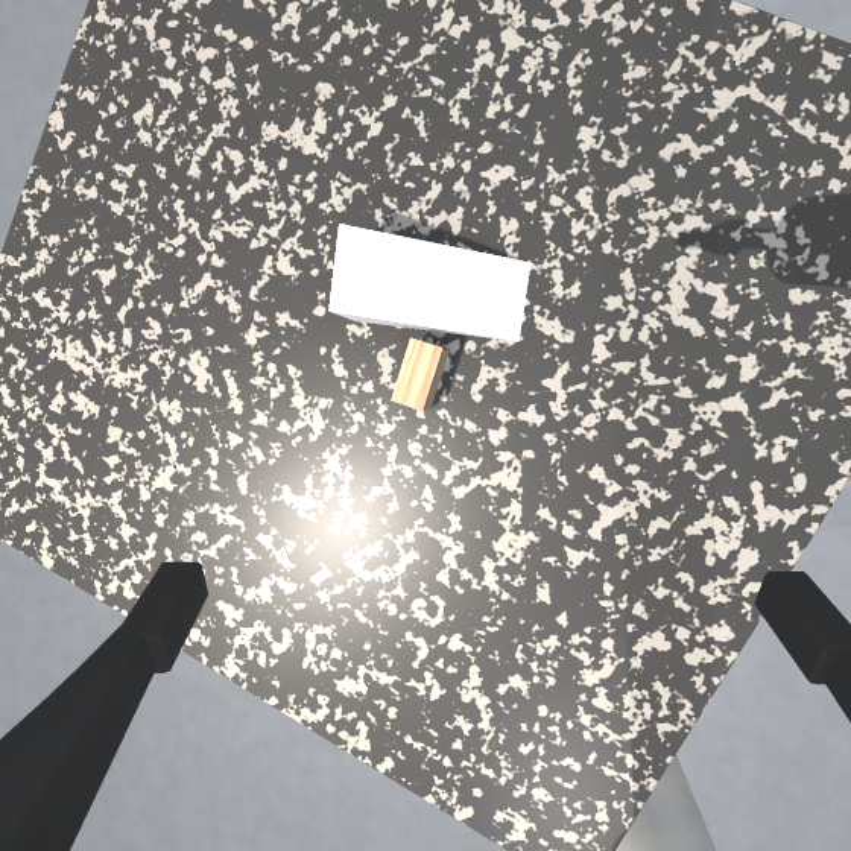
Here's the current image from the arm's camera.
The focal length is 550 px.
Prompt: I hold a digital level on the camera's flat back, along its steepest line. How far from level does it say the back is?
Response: 11 deg

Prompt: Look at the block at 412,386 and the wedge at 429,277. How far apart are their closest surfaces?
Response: 1.0 cm

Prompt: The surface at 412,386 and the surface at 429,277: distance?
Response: 8.1 cm

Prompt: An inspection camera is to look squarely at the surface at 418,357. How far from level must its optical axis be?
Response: 90 deg

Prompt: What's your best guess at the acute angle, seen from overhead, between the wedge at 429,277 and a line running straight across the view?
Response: 8 deg

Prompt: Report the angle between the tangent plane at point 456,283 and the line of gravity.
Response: 65 deg

